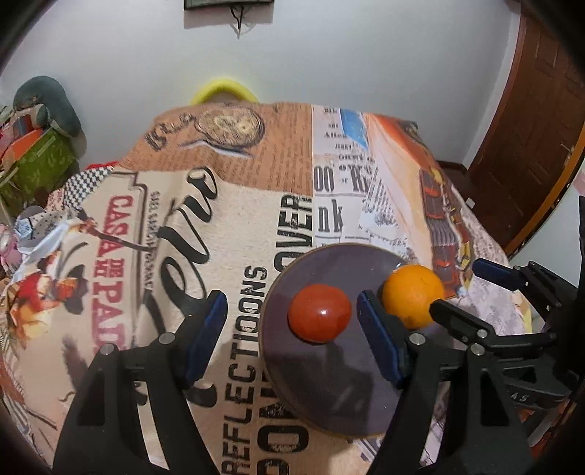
object width the red tomato ... 1.9 inches.
true distance the red tomato at x=320, y=314 to the tablecloth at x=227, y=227 ... 6.0 inches.
the orange at x=413, y=296 to the dark grey plate at x=329, y=387 straight line ... 4.2 inches.
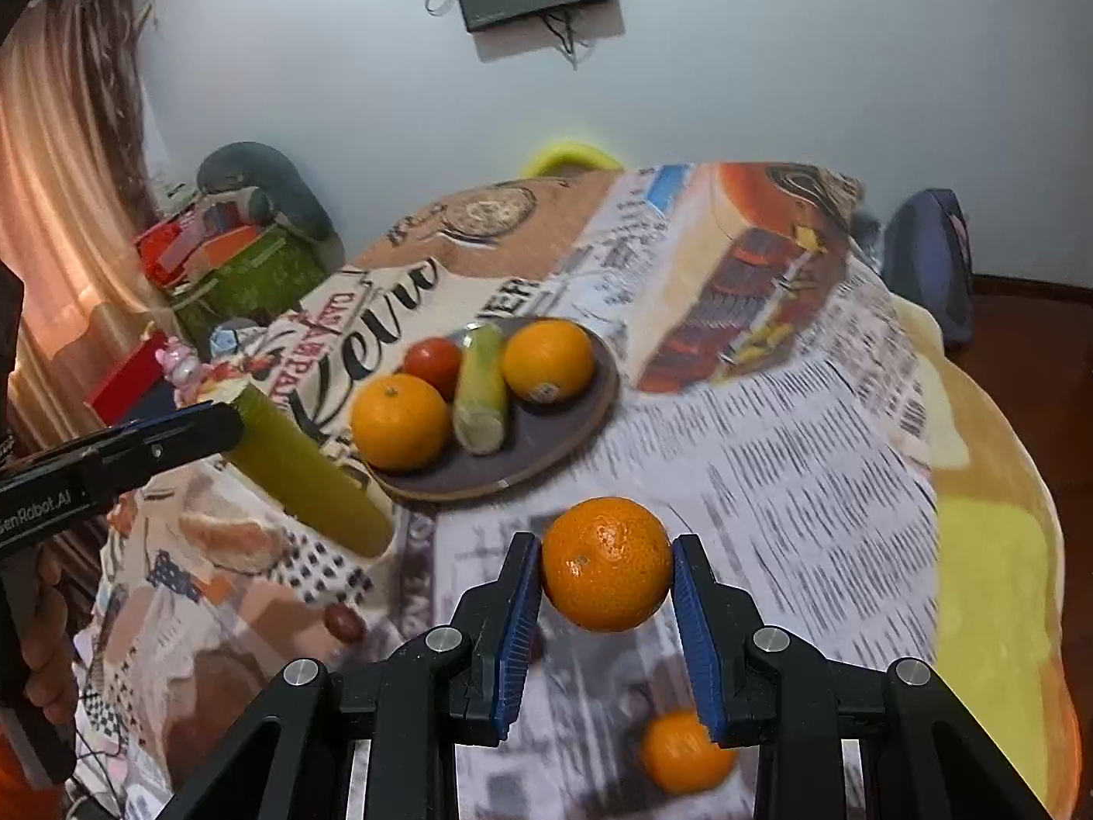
object width the mandarin ... 1.2 inches.
true distance the tablecloth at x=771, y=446 to the mandarin at x=606, y=562 ... 7.8 inches.
